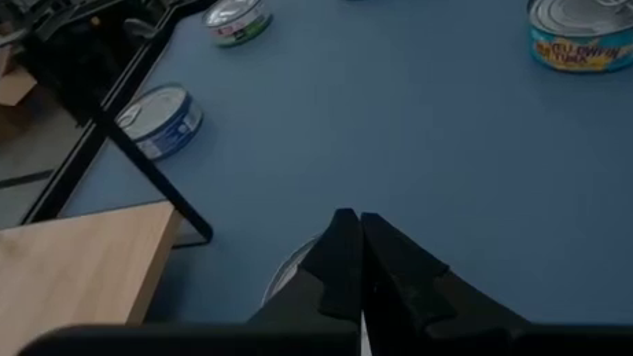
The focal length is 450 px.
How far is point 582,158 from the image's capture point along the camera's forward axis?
0.258 meters

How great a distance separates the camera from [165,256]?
0.289m

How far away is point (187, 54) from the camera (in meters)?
0.581

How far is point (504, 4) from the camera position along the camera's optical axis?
38.7 centimetres

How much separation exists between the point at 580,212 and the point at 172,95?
370 millimetres

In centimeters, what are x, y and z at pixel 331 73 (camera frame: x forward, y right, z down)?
(42.1, 1.4, -10.0)

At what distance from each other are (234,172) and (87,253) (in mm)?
125

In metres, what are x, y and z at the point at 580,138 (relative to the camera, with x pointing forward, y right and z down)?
(0.268, 0.162, -0.025)

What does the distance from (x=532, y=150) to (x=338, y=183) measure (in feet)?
0.427

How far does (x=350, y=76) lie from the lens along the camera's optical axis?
405 mm

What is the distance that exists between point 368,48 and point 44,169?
248.3 centimetres

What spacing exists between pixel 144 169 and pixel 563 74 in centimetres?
29.1

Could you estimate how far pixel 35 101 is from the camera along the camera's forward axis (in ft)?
9.670

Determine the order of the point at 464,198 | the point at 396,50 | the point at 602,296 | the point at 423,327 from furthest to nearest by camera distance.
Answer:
the point at 396,50
the point at 464,198
the point at 602,296
the point at 423,327

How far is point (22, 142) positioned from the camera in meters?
2.757

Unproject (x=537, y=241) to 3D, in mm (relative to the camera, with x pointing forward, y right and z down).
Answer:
(237, 119, 34)

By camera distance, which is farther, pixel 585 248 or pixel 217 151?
pixel 217 151

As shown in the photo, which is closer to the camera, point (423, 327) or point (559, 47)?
point (423, 327)

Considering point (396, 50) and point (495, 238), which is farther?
point (396, 50)

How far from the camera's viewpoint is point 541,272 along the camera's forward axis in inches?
8.89

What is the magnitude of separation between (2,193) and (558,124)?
2.794 meters

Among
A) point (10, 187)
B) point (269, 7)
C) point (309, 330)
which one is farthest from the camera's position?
point (10, 187)

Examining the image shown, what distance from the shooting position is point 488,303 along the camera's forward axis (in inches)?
2.58
